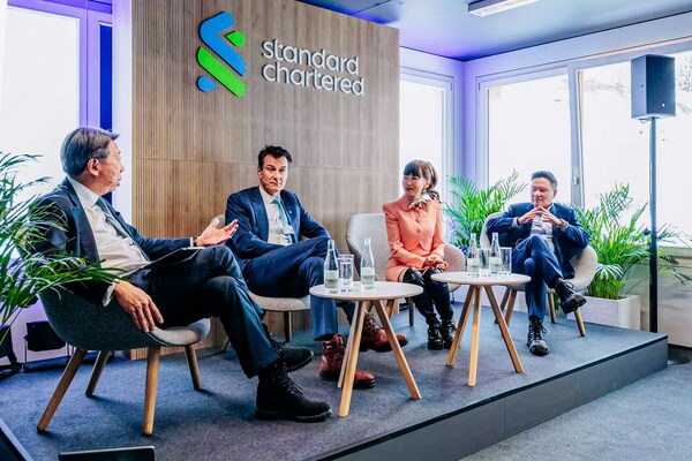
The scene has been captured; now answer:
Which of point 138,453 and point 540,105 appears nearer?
point 138,453

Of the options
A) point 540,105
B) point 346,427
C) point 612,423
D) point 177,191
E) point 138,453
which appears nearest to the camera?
point 138,453

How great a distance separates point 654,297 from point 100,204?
12.8 feet

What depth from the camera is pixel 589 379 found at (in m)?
3.48

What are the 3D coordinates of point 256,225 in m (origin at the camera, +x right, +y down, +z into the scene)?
(-0.56, -0.03, 3.81)

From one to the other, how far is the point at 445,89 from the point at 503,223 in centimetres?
249

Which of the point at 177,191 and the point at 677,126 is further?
the point at 677,126

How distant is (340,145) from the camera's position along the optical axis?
191 inches

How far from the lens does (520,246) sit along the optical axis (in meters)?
4.35

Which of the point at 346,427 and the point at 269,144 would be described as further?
the point at 269,144

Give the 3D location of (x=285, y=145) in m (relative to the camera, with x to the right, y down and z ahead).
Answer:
(-0.45, -0.62, 4.51)

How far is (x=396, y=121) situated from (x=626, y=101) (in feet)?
6.82

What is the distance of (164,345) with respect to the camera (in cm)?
250

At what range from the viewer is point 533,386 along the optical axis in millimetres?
3094

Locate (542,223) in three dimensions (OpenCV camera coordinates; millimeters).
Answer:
(1439, -55, 4480)

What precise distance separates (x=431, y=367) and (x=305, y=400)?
3.59ft

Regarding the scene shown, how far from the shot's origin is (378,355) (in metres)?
3.71

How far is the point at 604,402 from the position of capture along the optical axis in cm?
346

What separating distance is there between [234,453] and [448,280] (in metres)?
1.52

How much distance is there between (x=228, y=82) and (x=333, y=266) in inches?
75.4

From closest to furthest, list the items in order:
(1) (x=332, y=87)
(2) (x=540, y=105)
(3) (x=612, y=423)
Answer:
(3) (x=612, y=423), (1) (x=332, y=87), (2) (x=540, y=105)

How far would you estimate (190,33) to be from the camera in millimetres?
3980

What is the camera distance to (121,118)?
3.86 metres
